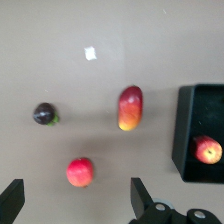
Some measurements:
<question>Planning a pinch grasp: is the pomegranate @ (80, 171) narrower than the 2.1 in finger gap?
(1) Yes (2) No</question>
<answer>2</answer>
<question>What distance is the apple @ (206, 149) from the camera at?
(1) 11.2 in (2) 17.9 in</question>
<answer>2</answer>
